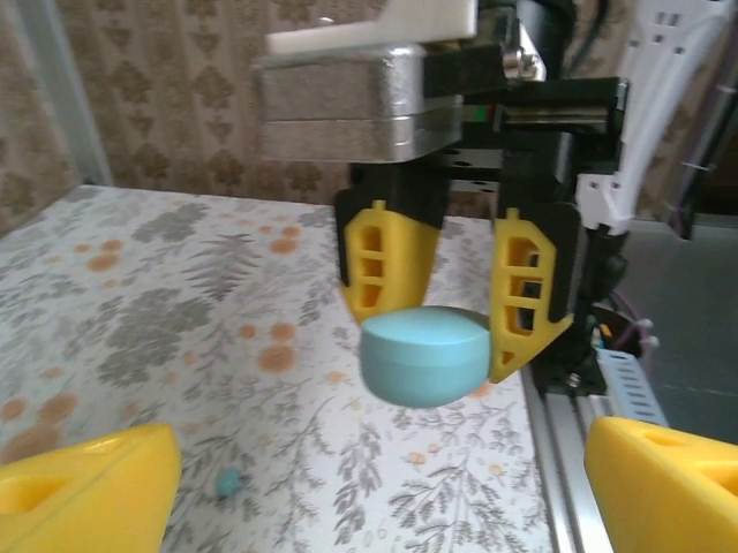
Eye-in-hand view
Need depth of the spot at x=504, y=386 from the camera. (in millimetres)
Close to 453 millimetres.
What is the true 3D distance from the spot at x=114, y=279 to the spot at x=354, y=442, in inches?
Around 15.2 inches.
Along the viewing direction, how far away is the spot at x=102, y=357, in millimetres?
That's 462 millimetres.
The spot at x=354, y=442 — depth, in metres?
The camera is 0.396 metres from the spot at x=354, y=442.
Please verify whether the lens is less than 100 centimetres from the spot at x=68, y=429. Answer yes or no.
Yes
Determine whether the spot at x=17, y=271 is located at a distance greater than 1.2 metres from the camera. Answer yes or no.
No
